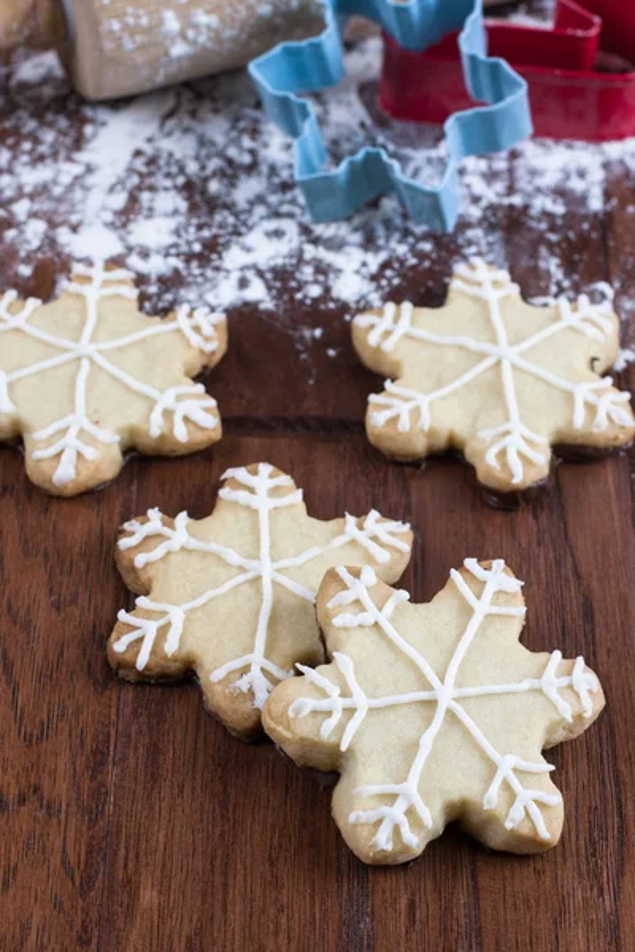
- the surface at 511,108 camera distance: 490 millimetres
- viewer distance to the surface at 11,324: 468 millimetres
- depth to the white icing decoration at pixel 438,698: 394 millimetres
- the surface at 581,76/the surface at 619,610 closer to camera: the surface at 619,610
